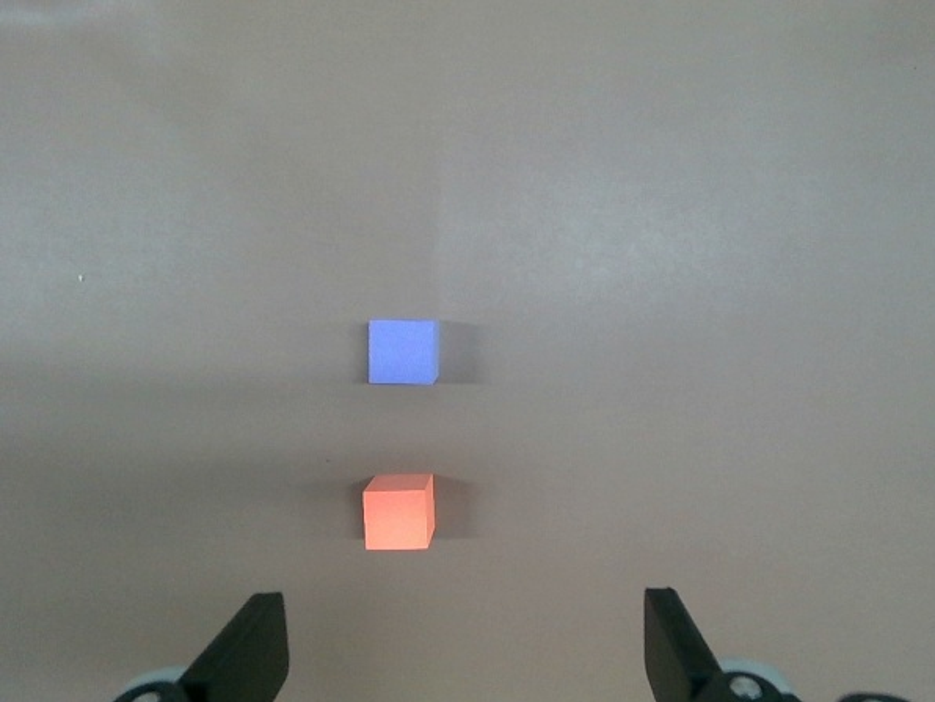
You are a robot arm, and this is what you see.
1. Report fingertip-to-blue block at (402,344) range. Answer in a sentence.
It measures 42.4 cm.
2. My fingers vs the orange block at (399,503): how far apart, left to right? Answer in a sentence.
My estimate is 9.0 cm to the left.
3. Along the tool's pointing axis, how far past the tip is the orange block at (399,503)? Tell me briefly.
Roughly 42.1 cm ahead of the tips.
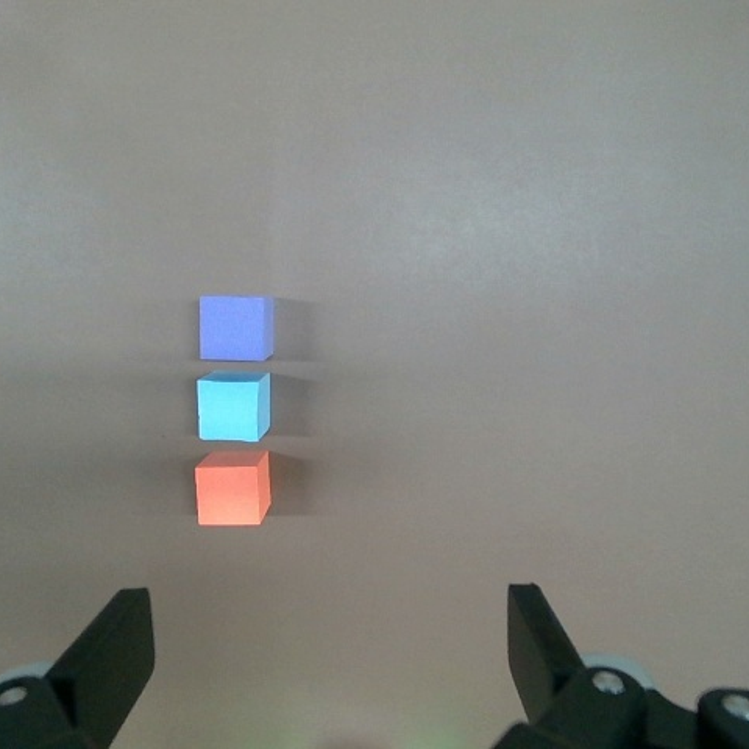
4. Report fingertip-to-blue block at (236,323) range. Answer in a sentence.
It measures 43.1 cm.
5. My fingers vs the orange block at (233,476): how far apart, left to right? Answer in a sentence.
My estimate is 12.0 cm to the left.
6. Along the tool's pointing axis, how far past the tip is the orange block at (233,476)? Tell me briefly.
Roughly 42.3 cm ahead of the tips.
